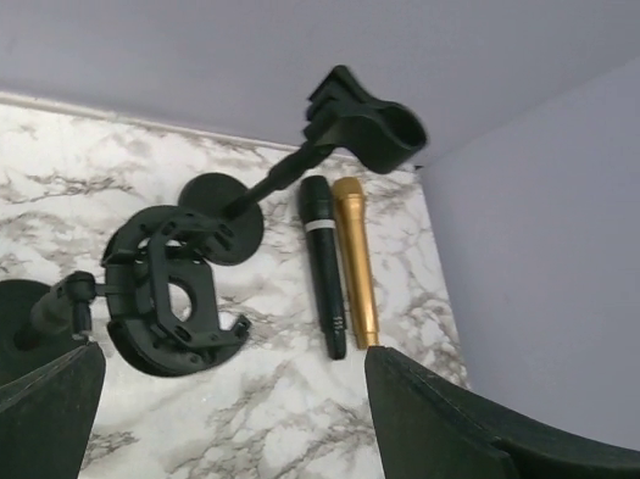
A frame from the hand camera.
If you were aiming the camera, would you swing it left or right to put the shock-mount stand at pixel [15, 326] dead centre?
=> Left.
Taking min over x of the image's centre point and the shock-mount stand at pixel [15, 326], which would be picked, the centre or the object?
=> The object.
